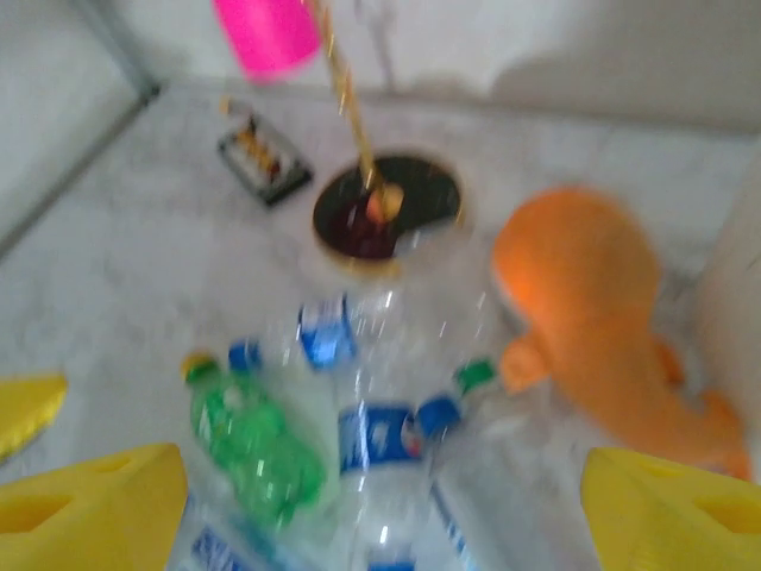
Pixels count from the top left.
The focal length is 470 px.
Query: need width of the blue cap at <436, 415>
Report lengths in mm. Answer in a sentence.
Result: For the blue cap at <436, 415>, the width is 28mm.
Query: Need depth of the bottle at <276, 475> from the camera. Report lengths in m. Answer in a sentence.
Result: The range from the camera to the bottle at <276, 475> is 0.307m.
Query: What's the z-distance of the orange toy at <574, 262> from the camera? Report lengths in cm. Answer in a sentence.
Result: Seen from the camera, the orange toy at <574, 262> lies at a depth of 30.6cm.
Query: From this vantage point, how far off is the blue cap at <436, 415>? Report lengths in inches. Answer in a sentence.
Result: The blue cap at <436, 415> lies at roughly 12.4in from the camera.
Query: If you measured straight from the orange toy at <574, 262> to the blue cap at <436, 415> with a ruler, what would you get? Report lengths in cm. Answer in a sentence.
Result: Measured in 3D, the distance from the orange toy at <574, 262> to the blue cap at <436, 415> is 13.7cm.
